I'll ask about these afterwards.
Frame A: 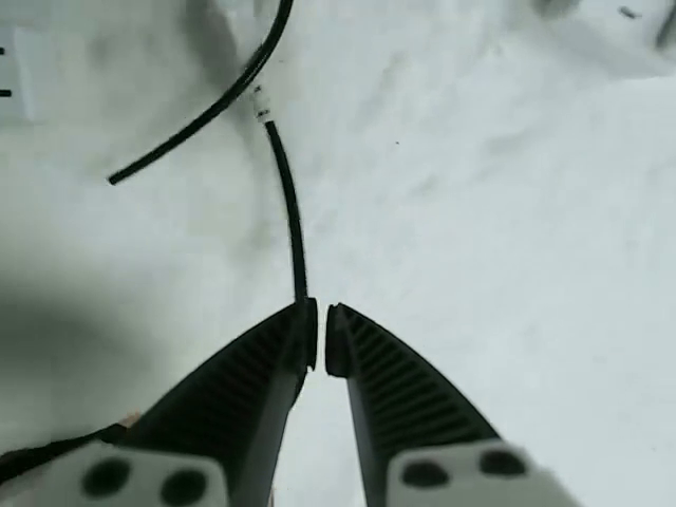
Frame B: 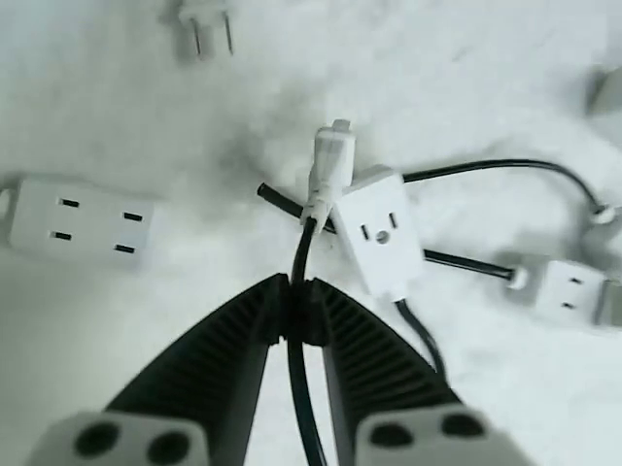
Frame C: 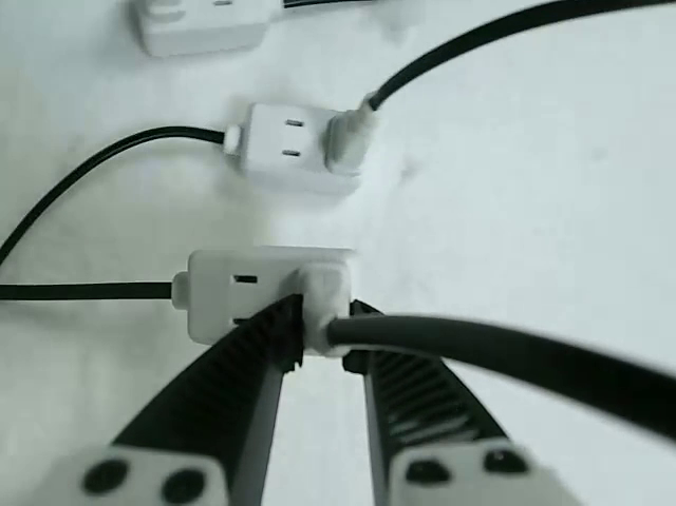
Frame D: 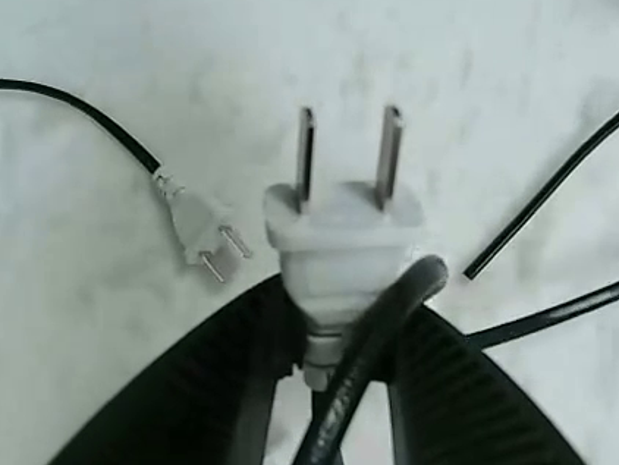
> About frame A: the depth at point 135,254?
18.1 cm.
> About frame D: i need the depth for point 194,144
26.9 cm.
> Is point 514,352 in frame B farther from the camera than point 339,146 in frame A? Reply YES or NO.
YES.
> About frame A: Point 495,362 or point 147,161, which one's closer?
Point 147,161.
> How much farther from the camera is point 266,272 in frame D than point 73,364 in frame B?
7.7 cm.
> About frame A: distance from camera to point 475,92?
17.9 cm.
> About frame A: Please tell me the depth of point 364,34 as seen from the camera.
16.9 cm.
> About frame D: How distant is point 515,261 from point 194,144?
13.2 cm.
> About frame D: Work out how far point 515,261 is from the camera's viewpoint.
23.1 cm.
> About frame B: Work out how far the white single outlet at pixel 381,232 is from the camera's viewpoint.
18.3 cm.
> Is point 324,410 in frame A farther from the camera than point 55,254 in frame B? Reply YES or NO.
YES.
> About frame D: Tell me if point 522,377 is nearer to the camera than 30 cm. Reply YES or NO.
YES.
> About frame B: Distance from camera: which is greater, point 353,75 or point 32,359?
Point 353,75.
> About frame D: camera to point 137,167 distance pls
27.4 cm.
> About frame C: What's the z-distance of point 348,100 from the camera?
20.9 cm.
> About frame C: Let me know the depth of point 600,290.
22.4 cm.
